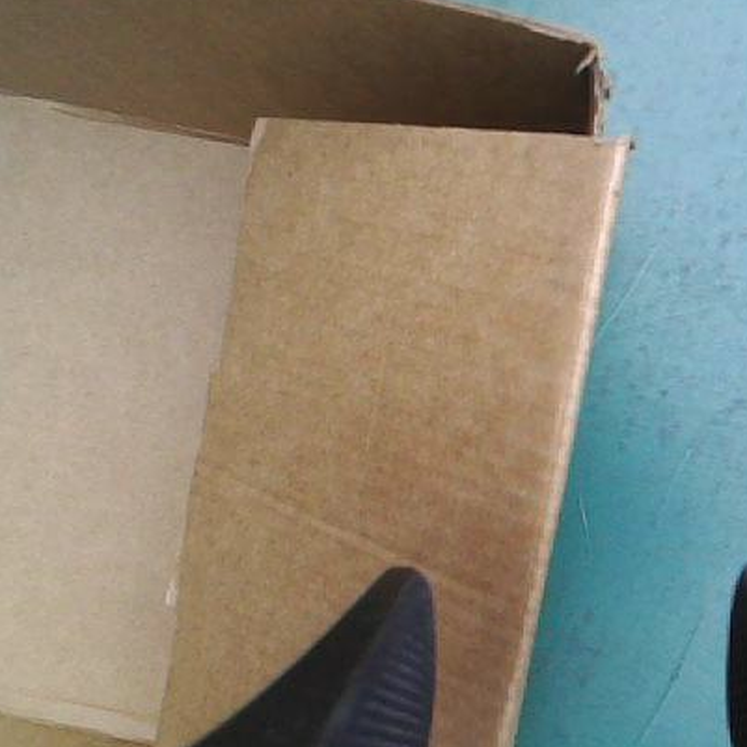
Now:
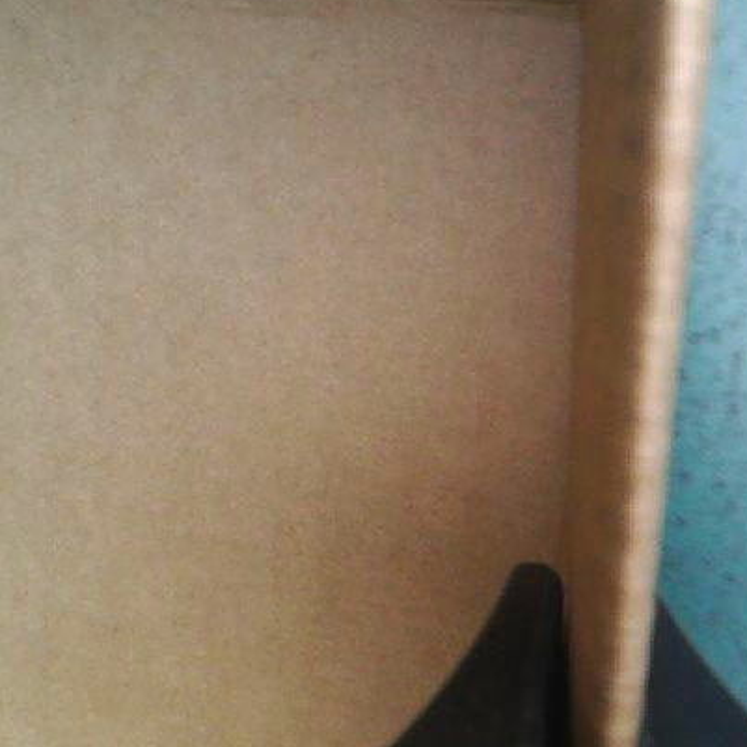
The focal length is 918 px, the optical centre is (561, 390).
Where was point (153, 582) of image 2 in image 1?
out of view
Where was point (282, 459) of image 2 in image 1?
out of view
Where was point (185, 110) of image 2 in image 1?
out of view
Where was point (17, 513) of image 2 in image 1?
out of view
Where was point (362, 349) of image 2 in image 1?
out of view
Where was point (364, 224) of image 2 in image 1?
out of view
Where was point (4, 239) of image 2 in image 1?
out of view
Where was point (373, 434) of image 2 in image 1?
out of view
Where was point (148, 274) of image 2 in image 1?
out of view
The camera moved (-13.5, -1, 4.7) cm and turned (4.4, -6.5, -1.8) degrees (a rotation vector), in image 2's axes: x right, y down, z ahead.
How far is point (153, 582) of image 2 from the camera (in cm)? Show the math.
Match in image 1: out of view, so can't triangulate
Estimated depth ≈ 17.6 cm
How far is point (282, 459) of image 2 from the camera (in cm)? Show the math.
Match in image 1: out of view, so can't triangulate
Estimated depth ≈ 16.9 cm
